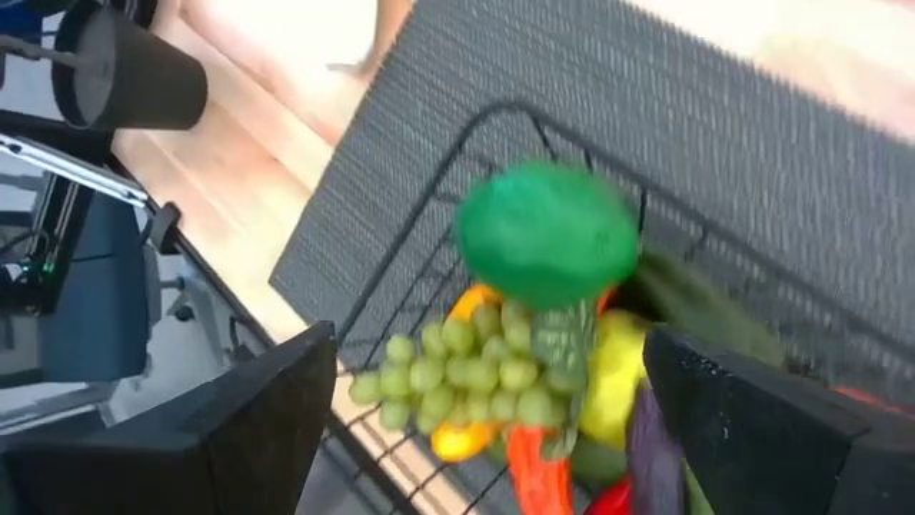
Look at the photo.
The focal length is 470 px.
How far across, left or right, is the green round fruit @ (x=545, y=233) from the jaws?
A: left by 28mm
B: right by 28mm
B
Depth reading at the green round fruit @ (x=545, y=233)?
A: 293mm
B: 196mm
B
